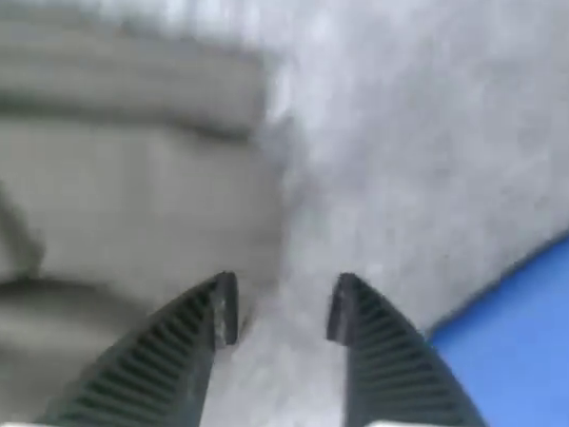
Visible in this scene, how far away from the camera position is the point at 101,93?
0.146 metres

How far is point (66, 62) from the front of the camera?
14.2cm

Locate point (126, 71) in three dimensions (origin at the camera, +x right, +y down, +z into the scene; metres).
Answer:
(-0.048, -0.044, 0.144)

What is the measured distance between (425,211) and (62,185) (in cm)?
12.4

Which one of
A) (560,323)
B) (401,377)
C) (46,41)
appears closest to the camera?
(401,377)

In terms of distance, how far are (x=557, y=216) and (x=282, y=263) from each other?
96 mm

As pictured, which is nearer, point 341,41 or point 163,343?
point 163,343

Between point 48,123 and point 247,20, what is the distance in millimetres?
71

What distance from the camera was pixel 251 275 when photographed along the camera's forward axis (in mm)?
178

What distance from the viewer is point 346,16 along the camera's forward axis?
14.0 centimetres

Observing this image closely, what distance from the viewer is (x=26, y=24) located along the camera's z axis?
137 mm

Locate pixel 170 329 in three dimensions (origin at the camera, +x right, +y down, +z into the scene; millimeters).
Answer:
(-25, 26, 106)

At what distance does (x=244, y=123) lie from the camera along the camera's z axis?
15.3 centimetres

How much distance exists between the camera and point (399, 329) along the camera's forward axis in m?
0.108

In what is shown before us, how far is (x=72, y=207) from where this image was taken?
0.530 feet

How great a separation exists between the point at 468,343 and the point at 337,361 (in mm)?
50

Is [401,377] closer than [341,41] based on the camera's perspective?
Yes

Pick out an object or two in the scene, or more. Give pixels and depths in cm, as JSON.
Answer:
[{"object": "blue shirt", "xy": [538, 349], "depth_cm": 17.7}]
